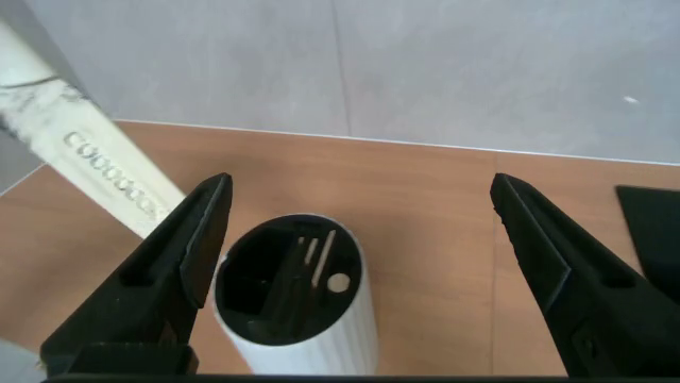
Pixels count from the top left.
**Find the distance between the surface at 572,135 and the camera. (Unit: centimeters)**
61.5 cm

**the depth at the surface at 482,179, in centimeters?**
64.2 cm

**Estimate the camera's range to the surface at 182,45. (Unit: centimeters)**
75.7 cm

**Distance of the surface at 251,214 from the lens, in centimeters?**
67.3 cm

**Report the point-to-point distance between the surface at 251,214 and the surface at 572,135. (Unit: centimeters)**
60.5 cm

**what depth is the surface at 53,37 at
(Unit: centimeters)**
86.8 cm

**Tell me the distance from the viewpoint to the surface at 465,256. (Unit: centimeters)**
55.2 cm

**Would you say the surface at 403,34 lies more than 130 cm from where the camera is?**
no

